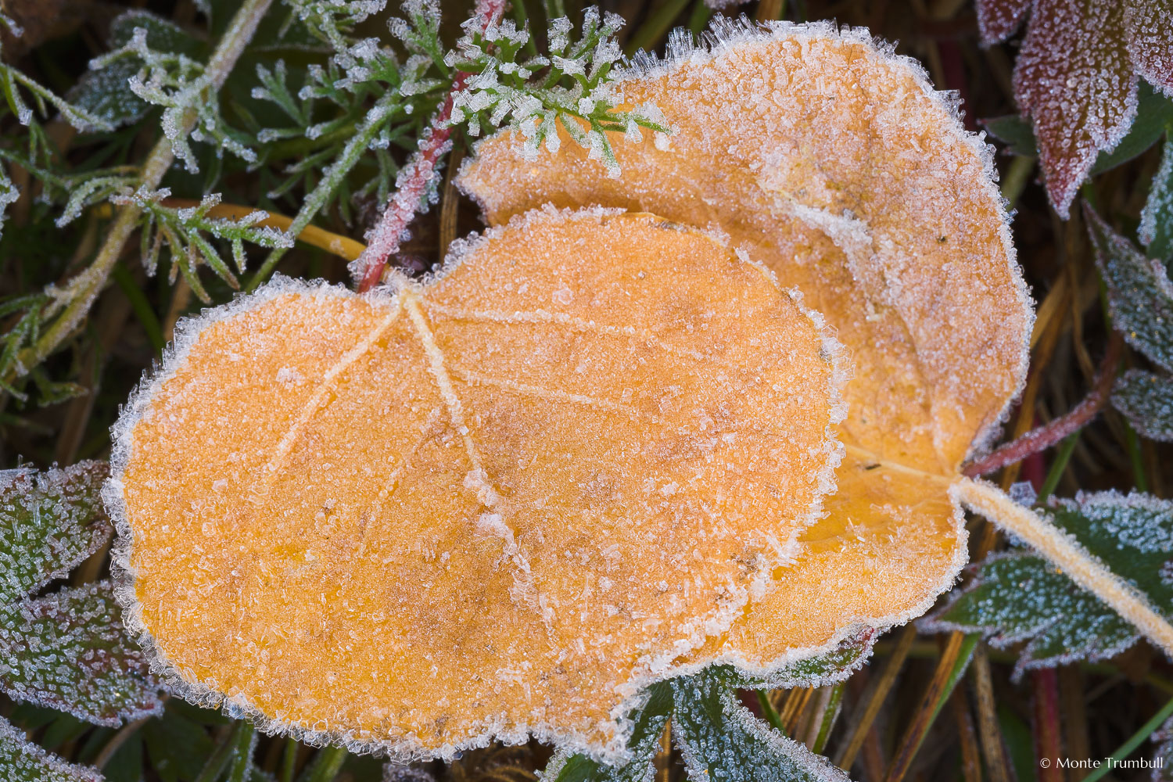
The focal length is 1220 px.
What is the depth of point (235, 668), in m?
0.069
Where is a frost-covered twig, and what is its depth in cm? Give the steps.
Location: (1060, 423)
Opposite edges: (971, 477), (1123, 346)
Size in the image = √((1123 - 971)² + (477 - 346)²) = 201 px
Physical size ≈ 1.5 cm
Depth = focal length · physical size / size in the image = 1220 · 1.5 / 201 = 9.1 cm
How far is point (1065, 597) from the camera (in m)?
0.086
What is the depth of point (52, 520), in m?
0.075
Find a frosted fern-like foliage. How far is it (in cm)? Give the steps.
Location: (548, 86)
Opposite edges: (445, 60), (665, 119)
Size in the image = √((665 - 445)² + (119 - 60)²) = 228 px
Physical size ≈ 1.3 cm
Depth = focal length · physical size / size in the image = 1220 · 1.3 / 228 = 7.0 cm
